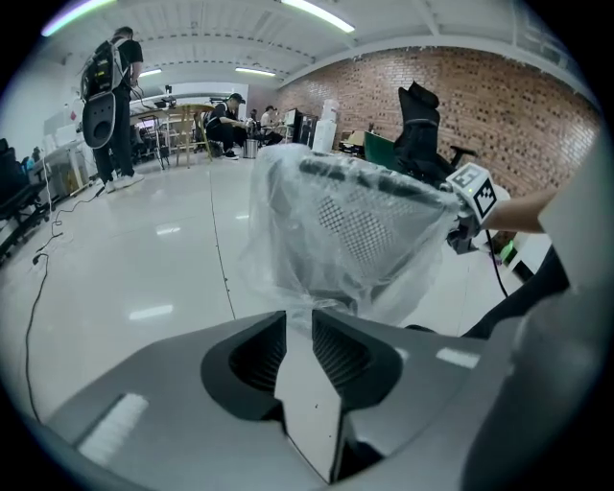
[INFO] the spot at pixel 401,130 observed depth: 159 cm
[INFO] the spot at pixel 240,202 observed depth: 65 cm
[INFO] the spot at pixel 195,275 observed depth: 30 cm
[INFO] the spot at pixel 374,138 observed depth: 142 cm
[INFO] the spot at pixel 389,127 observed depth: 170 cm
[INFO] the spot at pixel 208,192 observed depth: 72 cm
